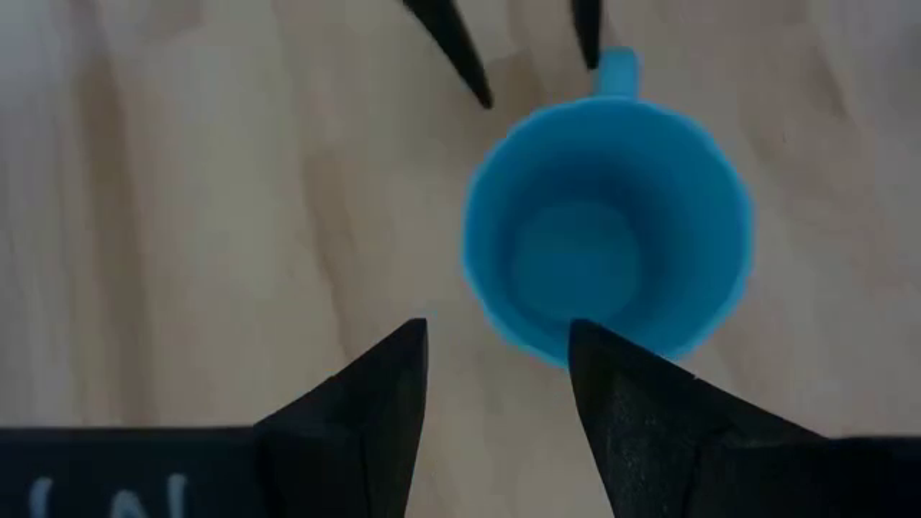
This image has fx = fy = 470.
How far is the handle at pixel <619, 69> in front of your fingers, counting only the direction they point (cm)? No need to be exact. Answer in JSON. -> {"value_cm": 9}
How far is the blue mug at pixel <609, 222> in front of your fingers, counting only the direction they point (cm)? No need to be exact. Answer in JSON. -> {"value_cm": 13}
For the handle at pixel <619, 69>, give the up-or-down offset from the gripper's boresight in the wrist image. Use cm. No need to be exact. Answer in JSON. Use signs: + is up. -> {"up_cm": 6}
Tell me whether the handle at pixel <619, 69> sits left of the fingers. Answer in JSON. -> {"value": false}
